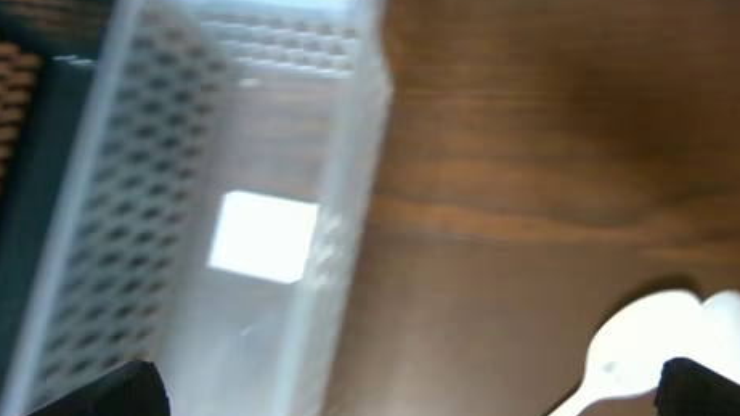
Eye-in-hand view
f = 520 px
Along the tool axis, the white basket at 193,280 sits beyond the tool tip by 7.5 inches.
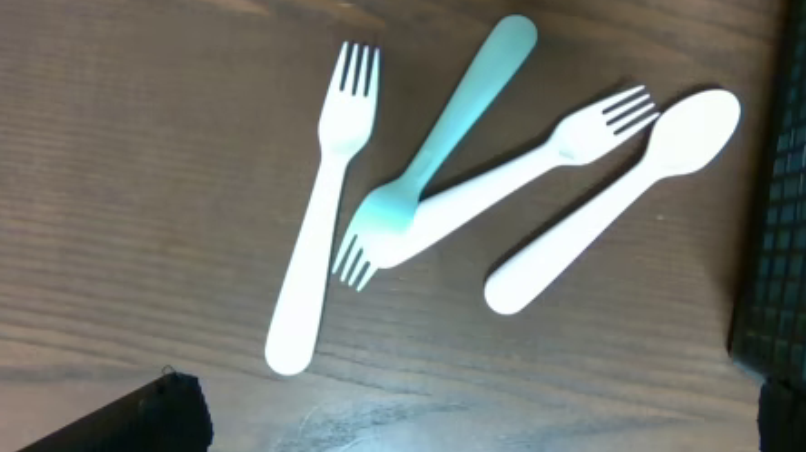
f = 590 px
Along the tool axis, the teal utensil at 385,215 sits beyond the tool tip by 7.1 inches.
